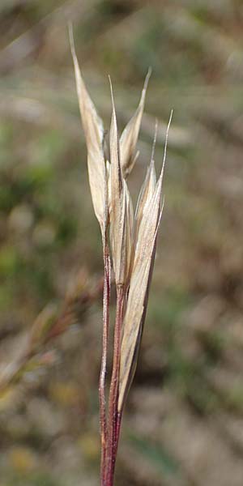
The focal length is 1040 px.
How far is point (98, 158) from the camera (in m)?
0.085
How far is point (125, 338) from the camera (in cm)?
8.0
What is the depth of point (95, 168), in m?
0.085
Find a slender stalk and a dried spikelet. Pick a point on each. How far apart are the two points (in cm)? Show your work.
Slender stalk: at (114, 392), depth: about 7.7 cm
Dried spikelet: at (140, 283), depth: about 7.9 cm
Gap across the image: about 0.8 cm
Depth gap = 7.9 - 7.7 = 0.2 cm
Straight-line distance = sqrt(gap across the image^2 + depth gap^2) = sqrt(0.8^2 + 0.2^2) = 0.8 cm
